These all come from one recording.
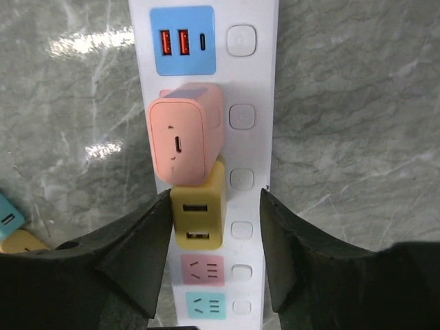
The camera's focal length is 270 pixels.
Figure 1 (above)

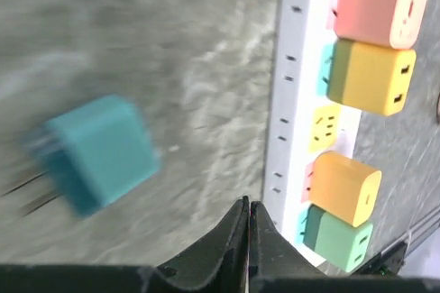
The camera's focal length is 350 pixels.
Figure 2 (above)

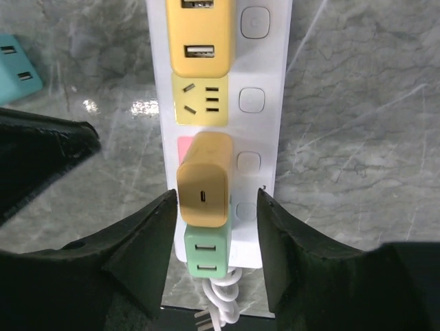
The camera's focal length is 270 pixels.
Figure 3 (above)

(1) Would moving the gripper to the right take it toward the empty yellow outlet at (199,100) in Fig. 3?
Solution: No
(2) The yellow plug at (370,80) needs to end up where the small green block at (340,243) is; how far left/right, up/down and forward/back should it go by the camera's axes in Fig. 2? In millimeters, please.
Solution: left 7; down 110; forward 51
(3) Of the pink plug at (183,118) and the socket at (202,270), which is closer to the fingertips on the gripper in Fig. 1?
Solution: pink plug
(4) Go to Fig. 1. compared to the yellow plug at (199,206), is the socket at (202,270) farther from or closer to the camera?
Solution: farther
